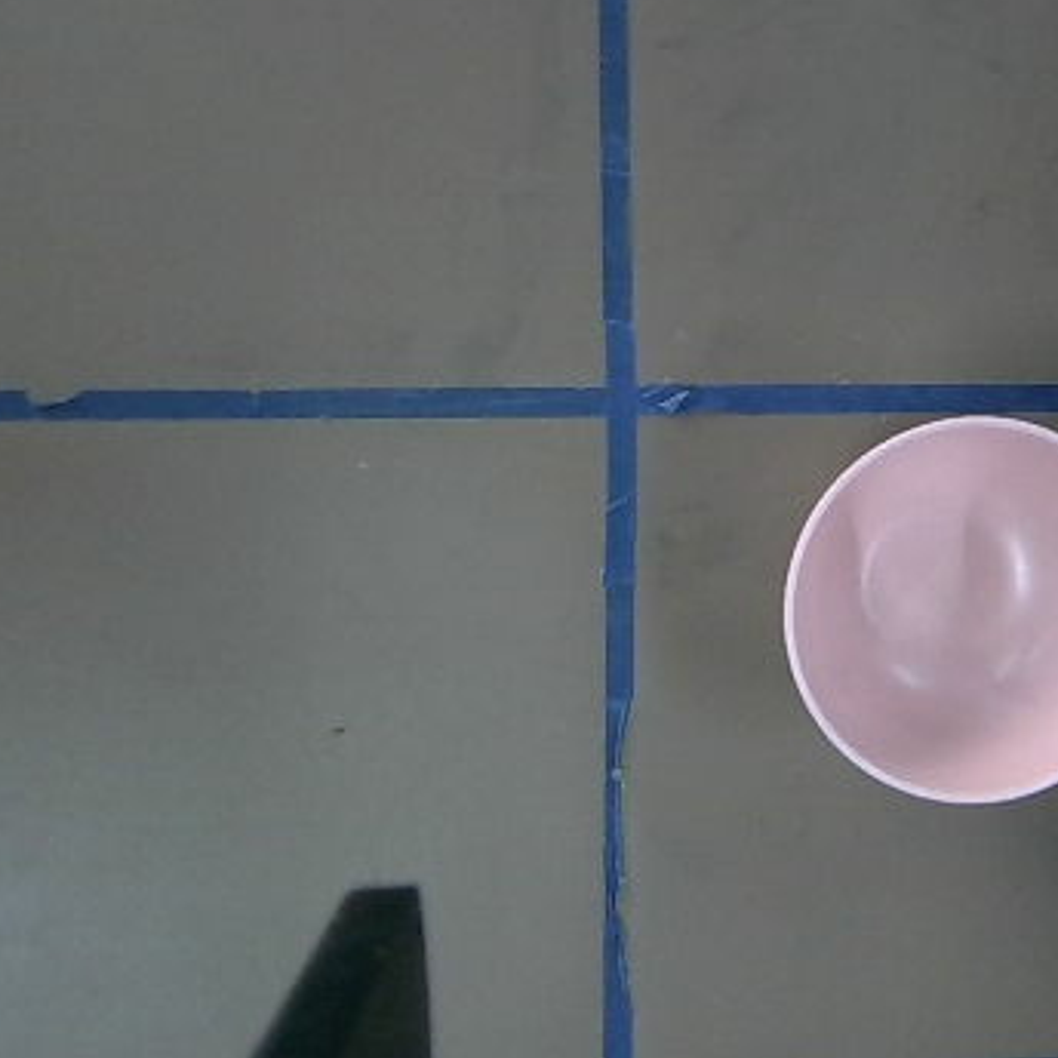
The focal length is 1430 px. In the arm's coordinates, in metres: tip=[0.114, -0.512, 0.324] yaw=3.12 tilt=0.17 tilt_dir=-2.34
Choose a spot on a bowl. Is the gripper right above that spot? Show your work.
Bowl: pixel (973, 579)
Where the gripper would land: (681, 591)
Gap right in the image ≈ 0.100 m
Gap up in the image ≈ 0.002 m
Image right, in the arm's axes = (cos(yaw), sin(yaw)) = (cos(3.12), sin(3.12)) = (-1.000, 0.022)
Image up, in the arm's axes = (-sin(yaw), cos(yaw)) = (-0.022, -1.000)
Move = gap right * image right + gap up * image up = 0.100 * (-1.000, 0.022) + 0.002 * (-0.022, -1.000) = (-0.100, 0.000) m
Target = tip + move = (0.114, -0.512) + (-0.100, 0.000) = (0.014, -0.512) m
Distance to move = sqrt((-0.100)^2 + 0.000^2) = 0.100 m
Lined up (within 0.02 m)? 0.100 >= 0.02, so no
